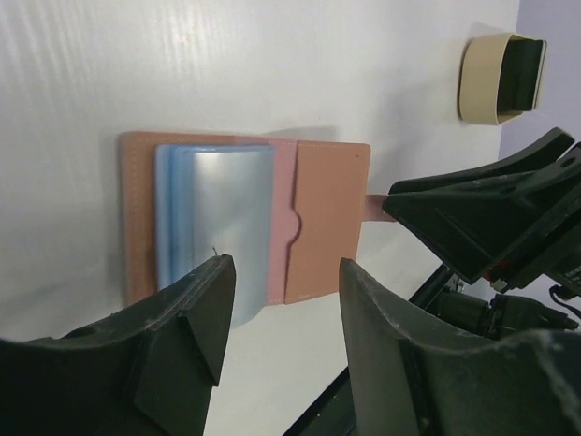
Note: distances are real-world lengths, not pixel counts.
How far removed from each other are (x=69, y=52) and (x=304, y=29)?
13.2 centimetres

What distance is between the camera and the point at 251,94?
19.3cm

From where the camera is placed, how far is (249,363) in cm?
23.6

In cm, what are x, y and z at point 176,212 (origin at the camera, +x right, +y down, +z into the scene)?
(-5.1, -0.2, 16.2)

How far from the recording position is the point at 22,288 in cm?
13.0

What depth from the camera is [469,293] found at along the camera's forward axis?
57.5 cm

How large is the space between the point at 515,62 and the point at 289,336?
45.4cm

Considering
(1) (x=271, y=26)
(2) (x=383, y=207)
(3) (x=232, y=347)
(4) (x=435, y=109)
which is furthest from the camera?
(4) (x=435, y=109)

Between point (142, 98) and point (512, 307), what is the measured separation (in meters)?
0.479

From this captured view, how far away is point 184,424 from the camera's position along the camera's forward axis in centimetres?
8.8

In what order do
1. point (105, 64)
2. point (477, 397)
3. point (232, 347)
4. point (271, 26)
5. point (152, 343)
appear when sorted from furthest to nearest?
1. point (232, 347)
2. point (271, 26)
3. point (105, 64)
4. point (152, 343)
5. point (477, 397)

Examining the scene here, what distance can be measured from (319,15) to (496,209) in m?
0.161

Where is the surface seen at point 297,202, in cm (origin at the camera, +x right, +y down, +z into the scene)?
(0.3, -0.9, 21.8)

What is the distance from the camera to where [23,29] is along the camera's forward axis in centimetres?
11.7

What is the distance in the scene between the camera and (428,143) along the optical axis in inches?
15.34

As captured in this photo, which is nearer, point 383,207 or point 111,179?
point 111,179

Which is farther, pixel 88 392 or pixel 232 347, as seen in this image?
pixel 232 347

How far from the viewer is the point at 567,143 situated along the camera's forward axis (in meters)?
0.231

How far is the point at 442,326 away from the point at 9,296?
0.141 meters

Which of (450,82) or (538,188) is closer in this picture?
(538,188)

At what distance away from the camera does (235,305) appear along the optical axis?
0.199 m

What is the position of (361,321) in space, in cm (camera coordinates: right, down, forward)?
(1.8, 2.6, 9.2)

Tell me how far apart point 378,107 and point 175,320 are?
261mm
